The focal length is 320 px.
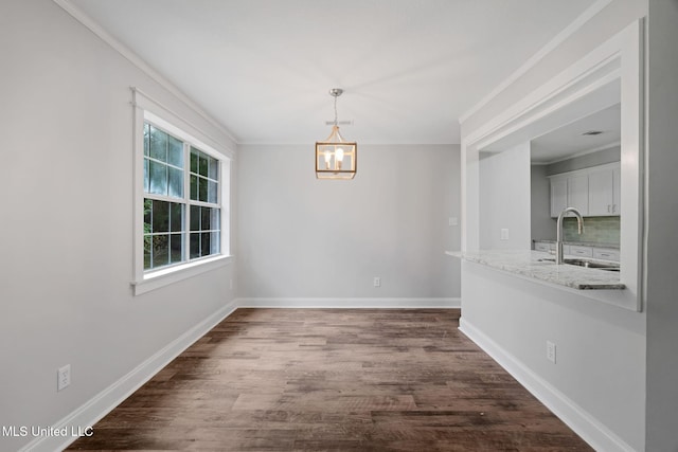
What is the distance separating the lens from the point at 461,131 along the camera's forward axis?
3807mm

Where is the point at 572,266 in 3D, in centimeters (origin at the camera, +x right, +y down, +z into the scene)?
(161, 28, 220)

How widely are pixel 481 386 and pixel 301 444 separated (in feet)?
4.77

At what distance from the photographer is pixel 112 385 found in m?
2.16

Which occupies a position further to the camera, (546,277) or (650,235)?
(546,277)

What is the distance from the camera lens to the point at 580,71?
74.5 inches

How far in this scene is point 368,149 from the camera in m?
4.76

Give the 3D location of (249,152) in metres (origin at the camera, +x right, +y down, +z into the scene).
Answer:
(-1.33, -1.09, 4.77)

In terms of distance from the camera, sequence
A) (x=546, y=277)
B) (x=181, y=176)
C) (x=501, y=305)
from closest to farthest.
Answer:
(x=546, y=277), (x=501, y=305), (x=181, y=176)

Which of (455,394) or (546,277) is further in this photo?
(455,394)

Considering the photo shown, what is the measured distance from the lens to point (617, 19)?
164cm

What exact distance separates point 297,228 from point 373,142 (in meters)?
1.70

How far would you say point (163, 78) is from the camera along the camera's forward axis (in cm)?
269

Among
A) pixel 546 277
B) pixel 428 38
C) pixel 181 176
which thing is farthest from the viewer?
pixel 181 176

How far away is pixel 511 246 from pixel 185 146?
3.73 metres

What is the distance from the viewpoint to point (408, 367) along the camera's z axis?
2768mm

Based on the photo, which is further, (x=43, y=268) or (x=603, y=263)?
(x=603, y=263)

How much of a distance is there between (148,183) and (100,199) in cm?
79

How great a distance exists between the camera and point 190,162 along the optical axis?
11.8 ft

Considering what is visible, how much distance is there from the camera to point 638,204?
1.49 metres

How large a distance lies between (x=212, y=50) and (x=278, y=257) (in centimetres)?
305

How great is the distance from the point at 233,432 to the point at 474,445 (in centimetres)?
140

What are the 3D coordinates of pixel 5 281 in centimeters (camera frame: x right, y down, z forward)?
(-152, 25, 146)
